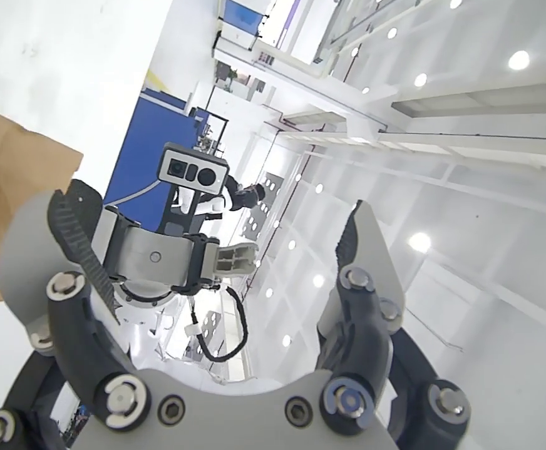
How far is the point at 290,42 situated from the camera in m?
6.46

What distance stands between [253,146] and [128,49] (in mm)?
7801

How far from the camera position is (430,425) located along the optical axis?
0.07m

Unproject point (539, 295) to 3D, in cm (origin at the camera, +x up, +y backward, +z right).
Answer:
(-103.3, -475.3, 393.4)

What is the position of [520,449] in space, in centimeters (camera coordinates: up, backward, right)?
(-312.2, -438.1, 345.0)

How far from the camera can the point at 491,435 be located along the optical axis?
4744 mm

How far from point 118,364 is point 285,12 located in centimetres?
771.8

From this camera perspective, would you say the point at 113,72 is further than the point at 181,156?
Yes

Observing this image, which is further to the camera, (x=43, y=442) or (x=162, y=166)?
(x=162, y=166)

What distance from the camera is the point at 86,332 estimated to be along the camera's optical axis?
0.07 meters

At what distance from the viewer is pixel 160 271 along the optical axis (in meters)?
0.23

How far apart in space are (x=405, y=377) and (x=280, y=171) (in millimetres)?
8560

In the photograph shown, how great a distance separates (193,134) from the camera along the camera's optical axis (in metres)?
1.18

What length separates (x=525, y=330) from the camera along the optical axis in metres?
4.80

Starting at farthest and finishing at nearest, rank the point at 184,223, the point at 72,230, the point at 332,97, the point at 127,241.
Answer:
1. the point at 332,97
2. the point at 184,223
3. the point at 127,241
4. the point at 72,230

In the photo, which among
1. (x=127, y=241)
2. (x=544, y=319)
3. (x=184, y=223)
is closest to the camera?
(x=127, y=241)

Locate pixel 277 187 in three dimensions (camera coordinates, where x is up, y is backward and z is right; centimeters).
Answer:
(106.8, -859.3, 13.3)

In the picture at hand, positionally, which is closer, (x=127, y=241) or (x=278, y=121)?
(x=127, y=241)

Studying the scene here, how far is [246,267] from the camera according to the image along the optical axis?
0.21 meters

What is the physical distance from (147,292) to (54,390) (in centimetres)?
21.1

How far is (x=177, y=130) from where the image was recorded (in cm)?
114.1

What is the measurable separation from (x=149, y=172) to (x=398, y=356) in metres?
1.23

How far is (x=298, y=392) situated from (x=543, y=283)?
243.81 inches
